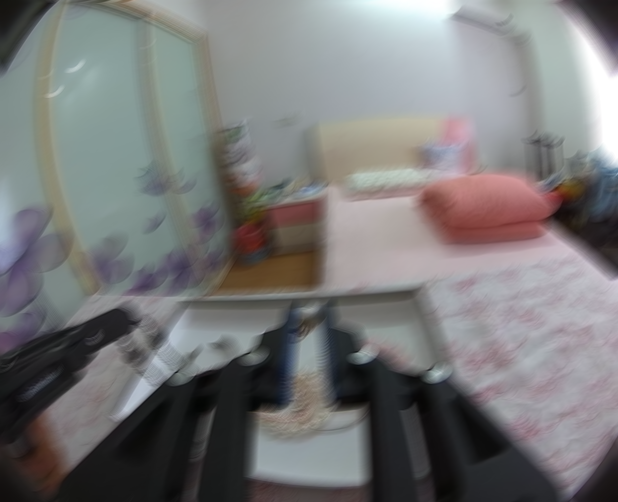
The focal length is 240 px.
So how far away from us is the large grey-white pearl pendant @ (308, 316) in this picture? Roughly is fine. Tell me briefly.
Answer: Around 12 cm.
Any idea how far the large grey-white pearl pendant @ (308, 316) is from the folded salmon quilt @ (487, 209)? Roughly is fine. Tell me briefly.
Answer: Roughly 106 cm.
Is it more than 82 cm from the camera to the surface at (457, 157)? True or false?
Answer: True.
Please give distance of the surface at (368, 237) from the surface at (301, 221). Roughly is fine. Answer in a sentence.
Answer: It comes to 86 cm.
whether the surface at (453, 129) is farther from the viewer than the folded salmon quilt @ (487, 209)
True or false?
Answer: True.
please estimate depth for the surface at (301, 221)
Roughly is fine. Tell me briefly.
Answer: Roughly 190 cm from the viewpoint.
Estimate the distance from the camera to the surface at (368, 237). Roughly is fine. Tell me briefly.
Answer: About 113 cm from the camera.
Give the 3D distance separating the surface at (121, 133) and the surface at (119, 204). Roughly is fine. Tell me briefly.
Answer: Estimated: 40 cm.
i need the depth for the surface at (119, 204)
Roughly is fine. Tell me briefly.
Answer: Around 91 cm.
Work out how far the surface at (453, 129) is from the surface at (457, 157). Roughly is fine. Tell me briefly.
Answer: Roughly 29 cm.
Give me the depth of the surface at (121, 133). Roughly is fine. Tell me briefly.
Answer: Roughly 87 cm from the viewpoint.
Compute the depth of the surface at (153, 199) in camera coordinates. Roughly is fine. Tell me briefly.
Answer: Approximately 118 cm.
